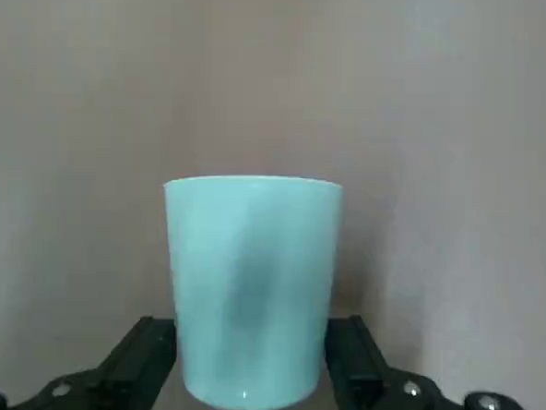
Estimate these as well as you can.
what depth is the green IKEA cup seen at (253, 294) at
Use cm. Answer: 12.0 centimeters.
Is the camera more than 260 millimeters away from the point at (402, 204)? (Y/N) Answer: N.
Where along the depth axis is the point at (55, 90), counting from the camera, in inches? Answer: 9.1 inches.
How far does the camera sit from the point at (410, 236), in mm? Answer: 172 millimeters.
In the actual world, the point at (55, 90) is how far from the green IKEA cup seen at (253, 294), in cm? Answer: 20.1 centimeters.
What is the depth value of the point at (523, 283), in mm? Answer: 159 millimeters.
